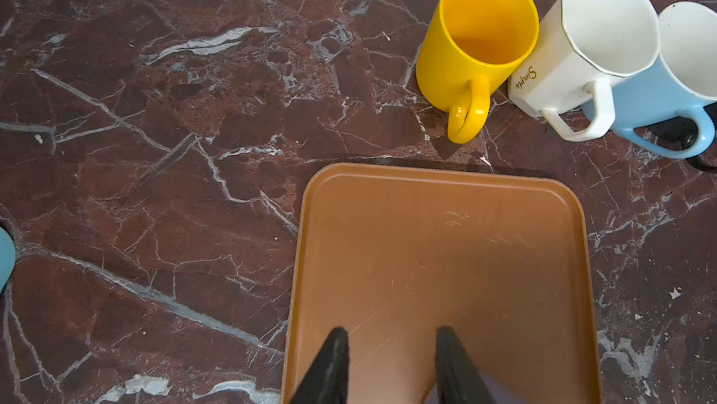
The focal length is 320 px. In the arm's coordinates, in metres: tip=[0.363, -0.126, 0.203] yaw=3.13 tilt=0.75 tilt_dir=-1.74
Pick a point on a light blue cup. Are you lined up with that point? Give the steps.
Light blue cup: at (696, 74)
Spot straight below the gripper: (358, 291)
Error right in the image ≈ 0.296 m
Error up in the image ≈ 0.171 m
Image right, in the arm's axes = (cos(yaw), sin(yaw)) = (cos(3.13), sin(3.13)) = (-1.000, 0.012)
Image up, in the arm's axes = (-sin(yaw), cos(yaw)) = (-0.012, -1.000)
Move = error right × image right + error up × image up = 0.296 × (-1.000, 0.012) + 0.171 × (-0.012, -1.000) = (-0.298, -0.167) m
New position = tip + move = (0.363, -0.126) + (-0.298, -0.167) = (0.065, -0.293) m
Distance to move = √((-0.298)² + (-0.167)²) = 0.342 m
Lined up (within 0.02 m)? 0.342 ≥ 0.02, so no
